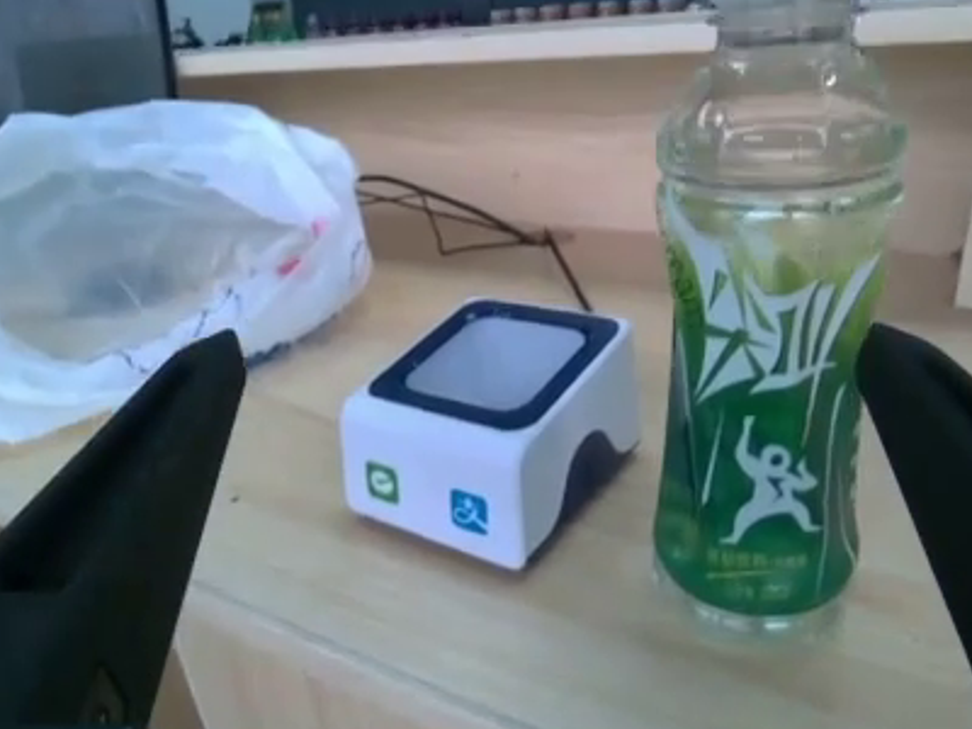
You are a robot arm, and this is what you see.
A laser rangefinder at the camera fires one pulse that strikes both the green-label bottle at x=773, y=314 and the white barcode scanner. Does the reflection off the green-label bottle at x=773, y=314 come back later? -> No
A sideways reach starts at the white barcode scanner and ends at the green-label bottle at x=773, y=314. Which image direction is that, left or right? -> Right
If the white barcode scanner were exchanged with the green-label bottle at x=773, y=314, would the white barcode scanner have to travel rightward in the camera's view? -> Yes
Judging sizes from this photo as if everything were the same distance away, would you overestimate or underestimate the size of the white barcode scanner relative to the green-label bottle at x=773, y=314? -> Underestimate
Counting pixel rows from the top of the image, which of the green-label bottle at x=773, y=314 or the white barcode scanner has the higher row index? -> The white barcode scanner
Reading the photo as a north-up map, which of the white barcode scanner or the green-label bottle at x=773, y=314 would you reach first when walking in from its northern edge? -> The green-label bottle
